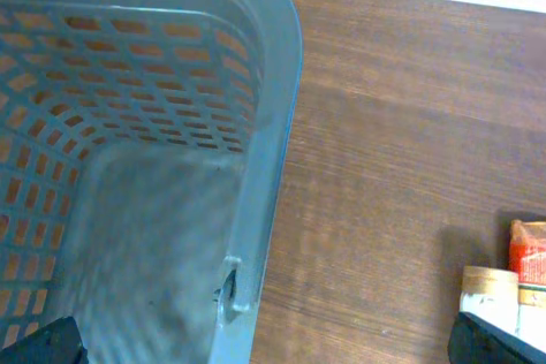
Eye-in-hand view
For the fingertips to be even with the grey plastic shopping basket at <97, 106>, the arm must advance 29.1 centimeters.
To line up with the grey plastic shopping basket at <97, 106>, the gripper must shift left.
